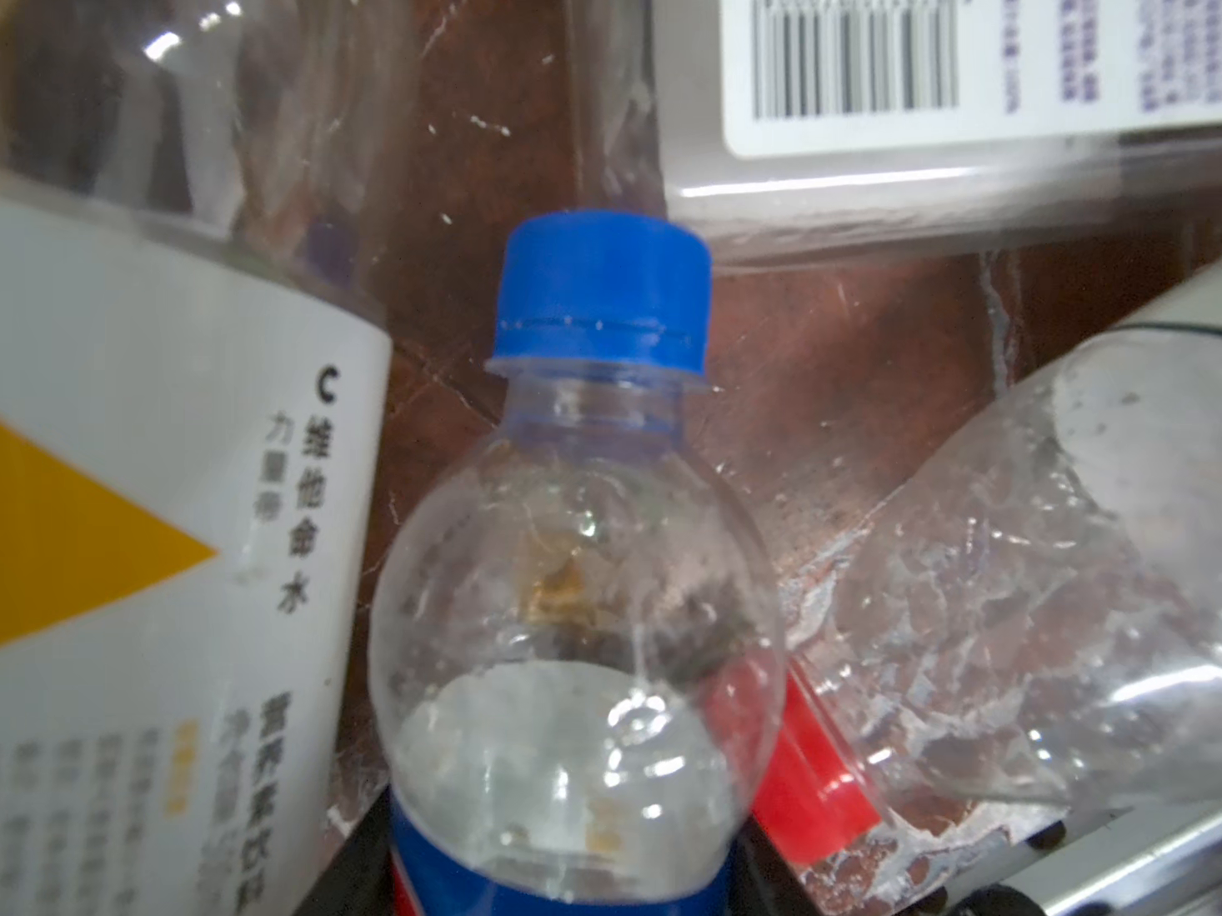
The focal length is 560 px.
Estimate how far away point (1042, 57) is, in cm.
7.3
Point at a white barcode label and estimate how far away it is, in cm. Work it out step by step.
Position in the image: (844, 57)
Edge pixels: (751, 58), (957, 55)
Apparent span = √((957 − 751)² + (58 − 55)²) = 206 px
Actual span ≈ 2.7 cm
Distance from the camera = focal length × actual span ÷ apparent span = 560 × 2.7 ÷ 206 = 7.3 cm
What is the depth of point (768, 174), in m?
0.073
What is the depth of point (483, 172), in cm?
10.9
